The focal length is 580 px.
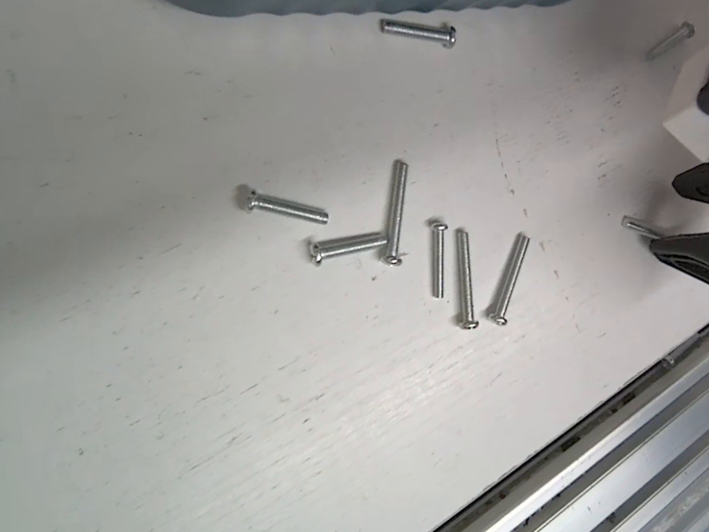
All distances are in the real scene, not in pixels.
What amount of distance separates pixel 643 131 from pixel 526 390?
14.9 centimetres

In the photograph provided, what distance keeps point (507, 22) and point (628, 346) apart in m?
0.174

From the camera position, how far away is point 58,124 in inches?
9.18

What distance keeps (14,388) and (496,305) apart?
0.191m

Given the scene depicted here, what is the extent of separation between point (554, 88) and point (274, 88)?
13.8 centimetres

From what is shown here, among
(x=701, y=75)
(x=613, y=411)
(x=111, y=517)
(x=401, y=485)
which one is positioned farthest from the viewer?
(x=613, y=411)

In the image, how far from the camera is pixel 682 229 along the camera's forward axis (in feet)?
1.005

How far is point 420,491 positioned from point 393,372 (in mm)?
55

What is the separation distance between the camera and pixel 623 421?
0.300 metres

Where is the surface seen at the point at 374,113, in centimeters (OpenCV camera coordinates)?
(1.1, -6.3, 26.0)

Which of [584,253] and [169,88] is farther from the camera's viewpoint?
[584,253]

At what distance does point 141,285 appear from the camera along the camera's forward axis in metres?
0.242

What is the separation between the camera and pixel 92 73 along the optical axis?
235 mm

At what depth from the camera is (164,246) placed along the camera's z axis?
243 millimetres

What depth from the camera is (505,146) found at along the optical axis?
0.906 feet

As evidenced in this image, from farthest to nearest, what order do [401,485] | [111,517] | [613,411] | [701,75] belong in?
[613,411] > [401,485] > [111,517] > [701,75]

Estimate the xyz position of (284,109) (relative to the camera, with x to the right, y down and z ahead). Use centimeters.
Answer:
(-2.6, -6.1, 25.1)

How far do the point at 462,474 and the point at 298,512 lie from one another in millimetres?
76

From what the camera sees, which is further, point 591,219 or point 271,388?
point 591,219

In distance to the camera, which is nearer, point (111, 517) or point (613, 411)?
point (111, 517)

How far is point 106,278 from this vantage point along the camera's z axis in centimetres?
23.9

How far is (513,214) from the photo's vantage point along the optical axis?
27.9 centimetres

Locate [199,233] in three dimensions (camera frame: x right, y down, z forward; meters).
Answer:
(-0.057, -0.013, 0.246)
